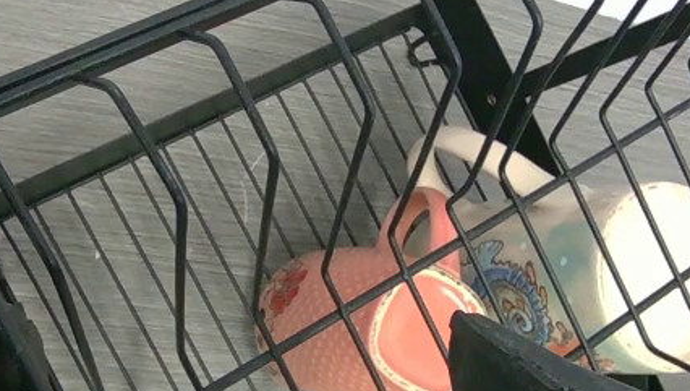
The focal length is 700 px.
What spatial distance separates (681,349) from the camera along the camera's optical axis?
28.8cm

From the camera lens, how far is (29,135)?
1.137ft

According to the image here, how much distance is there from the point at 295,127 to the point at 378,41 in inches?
3.08

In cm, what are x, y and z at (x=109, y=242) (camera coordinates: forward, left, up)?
(35.5, 12.4, -2.4)

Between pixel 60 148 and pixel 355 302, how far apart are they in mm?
188

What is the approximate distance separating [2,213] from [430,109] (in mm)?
258

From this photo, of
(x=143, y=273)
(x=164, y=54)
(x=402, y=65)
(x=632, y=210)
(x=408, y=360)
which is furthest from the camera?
(x=402, y=65)

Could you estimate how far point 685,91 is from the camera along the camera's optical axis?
1.775 feet

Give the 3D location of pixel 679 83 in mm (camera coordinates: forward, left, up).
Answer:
(539, -235, 78)

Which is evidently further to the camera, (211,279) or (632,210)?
(211,279)

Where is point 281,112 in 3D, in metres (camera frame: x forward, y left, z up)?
(0.407, 0.038, 0.047)

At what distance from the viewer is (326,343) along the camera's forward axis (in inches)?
11.13

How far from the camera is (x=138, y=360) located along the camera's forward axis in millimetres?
351

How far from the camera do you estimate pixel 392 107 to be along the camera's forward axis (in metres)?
0.437

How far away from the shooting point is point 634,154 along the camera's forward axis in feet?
1.684

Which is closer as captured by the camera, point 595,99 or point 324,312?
point 324,312

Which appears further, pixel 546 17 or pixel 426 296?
pixel 546 17

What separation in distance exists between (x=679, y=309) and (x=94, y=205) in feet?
0.891

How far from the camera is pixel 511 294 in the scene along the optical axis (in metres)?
0.308

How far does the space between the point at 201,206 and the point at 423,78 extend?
0.164m

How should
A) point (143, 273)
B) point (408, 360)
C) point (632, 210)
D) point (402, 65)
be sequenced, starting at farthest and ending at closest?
1. point (402, 65)
2. point (143, 273)
3. point (632, 210)
4. point (408, 360)

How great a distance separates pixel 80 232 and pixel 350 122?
17.0 centimetres

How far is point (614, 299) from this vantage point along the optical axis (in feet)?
0.938
